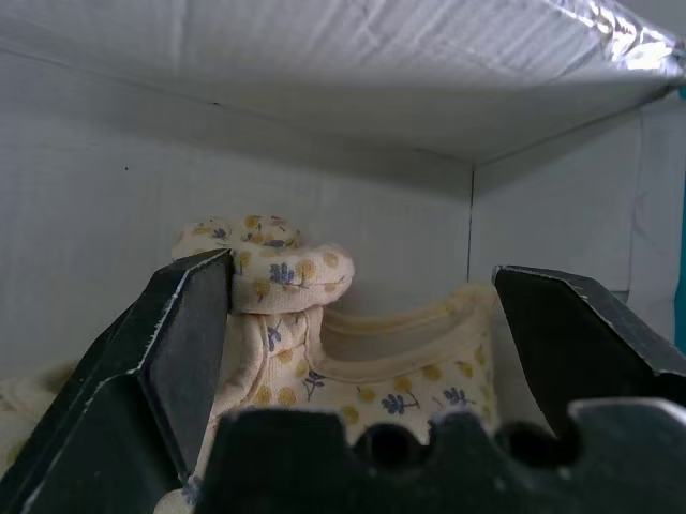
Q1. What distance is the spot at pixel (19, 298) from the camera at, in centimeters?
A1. 18.2 cm.

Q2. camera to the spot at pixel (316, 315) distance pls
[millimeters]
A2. 122 mm.

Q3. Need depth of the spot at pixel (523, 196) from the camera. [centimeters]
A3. 25.6 cm.

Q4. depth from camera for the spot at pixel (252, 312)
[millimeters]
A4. 104 mm.

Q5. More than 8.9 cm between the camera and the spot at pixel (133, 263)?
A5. Yes.

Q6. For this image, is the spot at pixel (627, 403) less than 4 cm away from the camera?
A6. No.

